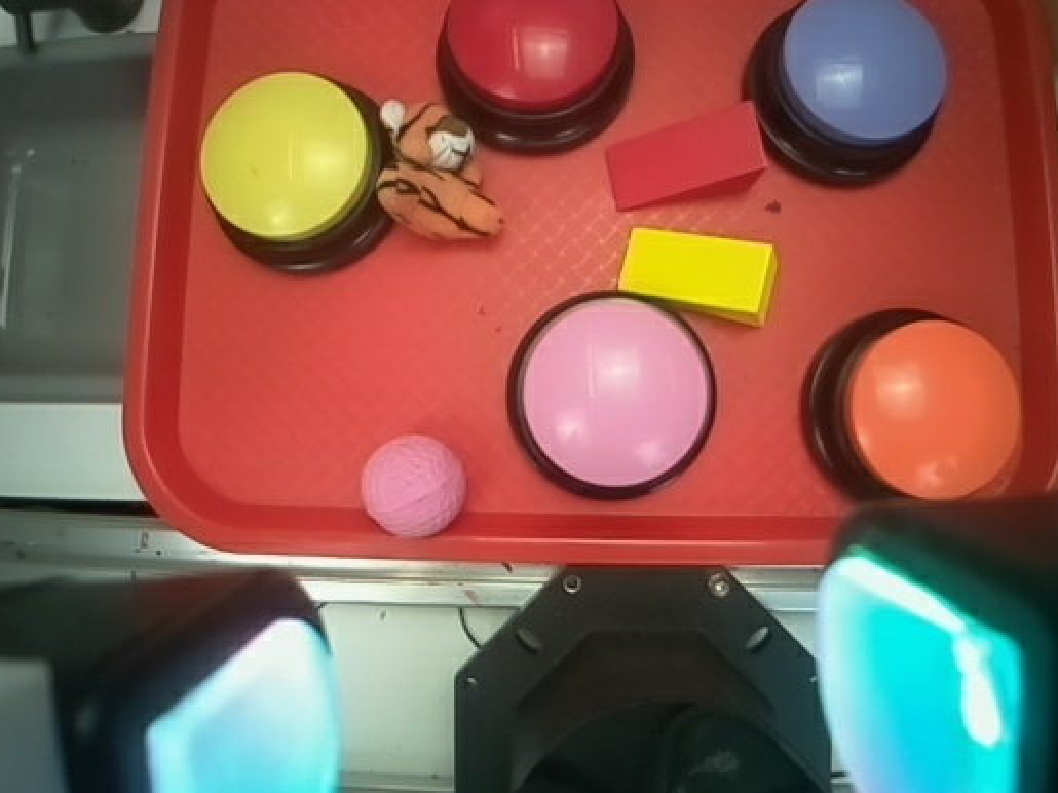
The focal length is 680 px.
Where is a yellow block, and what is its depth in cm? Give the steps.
Pixel: (699, 274)
Opposite edges: (624, 253), (771, 287)
Size in the image = √((771 − 624)² + (287 − 253)²) = 151 px
Actual size ≈ 6.3 cm
Depth = focal length × actual size ÷ size in the image = 680 × 6.3 ÷ 151 = 28.4 cm
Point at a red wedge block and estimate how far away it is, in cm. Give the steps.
Pixel: (683, 155)
Opposite edges: (608, 174), (760, 141)
Size in the image = √((760 − 608)² + (174 − 141)²) = 156 px
Actual size ≈ 6.7 cm
Depth = focal length × actual size ÷ size in the image = 680 × 6.7 ÷ 156 = 29.2 cm
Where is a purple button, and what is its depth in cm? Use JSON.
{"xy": [851, 68], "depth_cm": 27.2}
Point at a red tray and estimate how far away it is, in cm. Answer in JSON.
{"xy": [288, 424], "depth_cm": 29.6}
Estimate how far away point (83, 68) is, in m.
0.316
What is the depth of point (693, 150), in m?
0.288
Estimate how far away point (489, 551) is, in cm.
28.1
